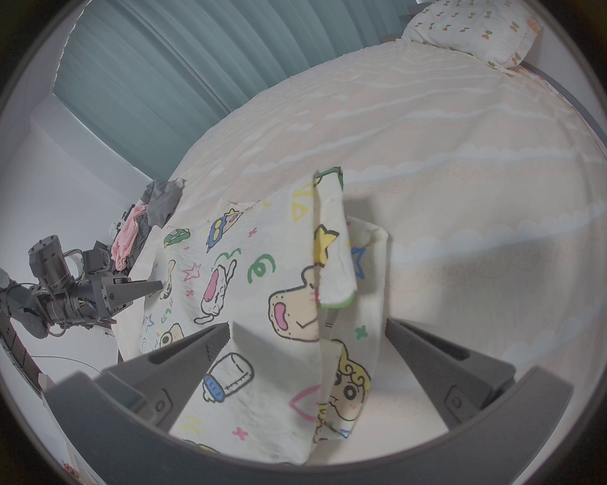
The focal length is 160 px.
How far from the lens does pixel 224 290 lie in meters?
0.10

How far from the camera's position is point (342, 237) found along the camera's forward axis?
6.8 centimetres

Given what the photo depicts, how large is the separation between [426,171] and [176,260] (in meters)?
0.27

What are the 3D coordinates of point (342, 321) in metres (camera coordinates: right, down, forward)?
(0.024, 0.048, 0.092)

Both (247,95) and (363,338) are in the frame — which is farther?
(247,95)

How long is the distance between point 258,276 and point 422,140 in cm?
18.3

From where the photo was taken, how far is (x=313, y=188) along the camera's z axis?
3.41 inches

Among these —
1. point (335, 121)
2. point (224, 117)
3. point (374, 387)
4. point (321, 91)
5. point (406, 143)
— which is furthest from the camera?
point (224, 117)

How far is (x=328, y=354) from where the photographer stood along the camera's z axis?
7.6 cm

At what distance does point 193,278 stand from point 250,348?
0.09 metres

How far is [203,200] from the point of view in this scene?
297 millimetres

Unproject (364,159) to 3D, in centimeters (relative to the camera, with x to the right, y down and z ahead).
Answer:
(5.8, -8.0, 14.4)

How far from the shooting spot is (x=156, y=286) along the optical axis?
0.15 metres

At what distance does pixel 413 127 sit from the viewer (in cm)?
13.2

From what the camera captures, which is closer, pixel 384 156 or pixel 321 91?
pixel 384 156

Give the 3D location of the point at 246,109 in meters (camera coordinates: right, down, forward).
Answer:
(-0.289, -0.672, 0.670)

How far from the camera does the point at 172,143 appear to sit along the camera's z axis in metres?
1.34

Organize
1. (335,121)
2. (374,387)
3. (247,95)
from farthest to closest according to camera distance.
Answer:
(247,95) → (335,121) → (374,387)

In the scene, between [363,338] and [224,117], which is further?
[224,117]

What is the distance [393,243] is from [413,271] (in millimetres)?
22

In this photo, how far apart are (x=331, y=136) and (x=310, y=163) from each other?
5.4 cm

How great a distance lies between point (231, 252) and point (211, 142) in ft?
2.64

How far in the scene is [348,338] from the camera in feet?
0.28
